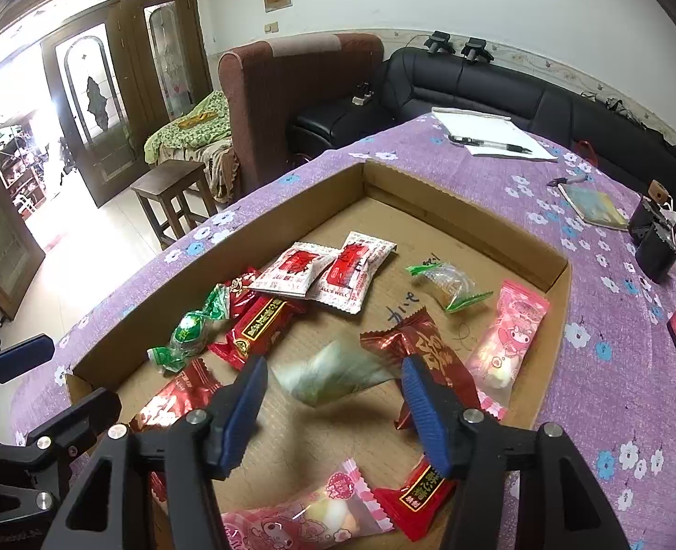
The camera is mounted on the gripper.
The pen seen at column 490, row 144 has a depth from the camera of thirty-seven centimetres.
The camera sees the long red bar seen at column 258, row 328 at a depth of sixteen centimetres.
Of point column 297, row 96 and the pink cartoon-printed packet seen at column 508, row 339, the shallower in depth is the pink cartoon-printed packet seen at column 508, row 339.
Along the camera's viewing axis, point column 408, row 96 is one hundred twenty centimetres out.
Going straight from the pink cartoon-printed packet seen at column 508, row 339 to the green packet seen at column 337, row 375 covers ten centimetres.
